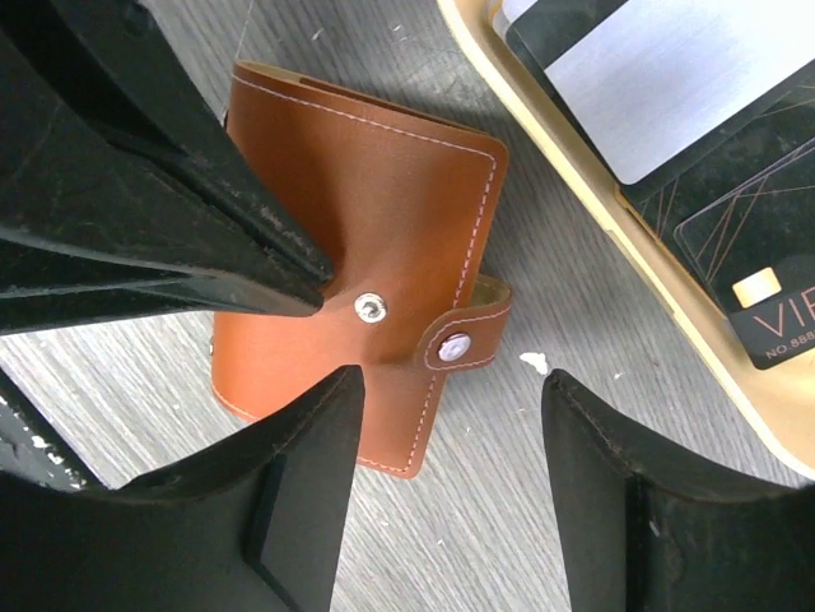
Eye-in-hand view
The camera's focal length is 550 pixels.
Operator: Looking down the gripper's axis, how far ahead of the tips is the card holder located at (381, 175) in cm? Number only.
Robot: 3.0
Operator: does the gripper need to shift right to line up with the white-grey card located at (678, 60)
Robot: Yes
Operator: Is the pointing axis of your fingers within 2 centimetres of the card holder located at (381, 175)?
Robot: No
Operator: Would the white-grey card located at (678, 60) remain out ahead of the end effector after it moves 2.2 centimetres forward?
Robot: Yes
